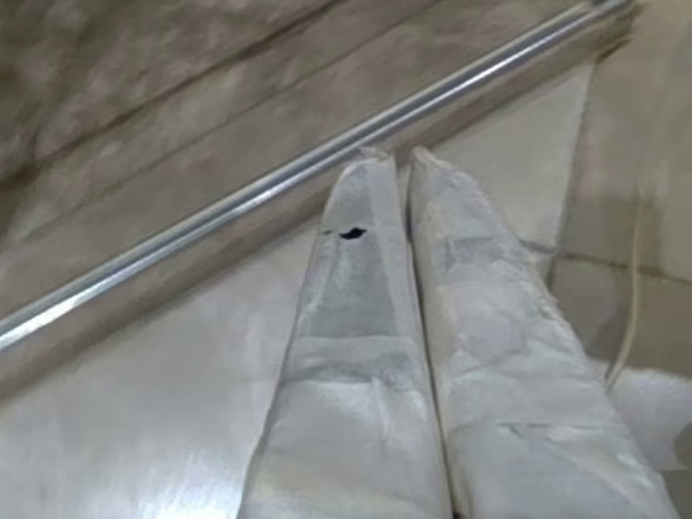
**Compute the depth of pixel 669,433 in camera coordinates. Give it in cm.**
About 57.7cm.

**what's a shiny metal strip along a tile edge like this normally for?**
protecting and finishing the edge

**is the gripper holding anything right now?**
no, there's nothing held between its two wrapped fingers.

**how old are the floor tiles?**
i can't tell how old the tiles are from a photo.

**Please compute the straight-line distance between the spot @ 259,205 and pixel 669,433. Give it in cm.**
About 28.0cm.

**What is the Euclidean distance between pixel 245,218 and pixel 59,277, in cm?**
About 11.6cm.

**Pixel 245,218 is how far from the camera, in cm?**
About 57.0cm.

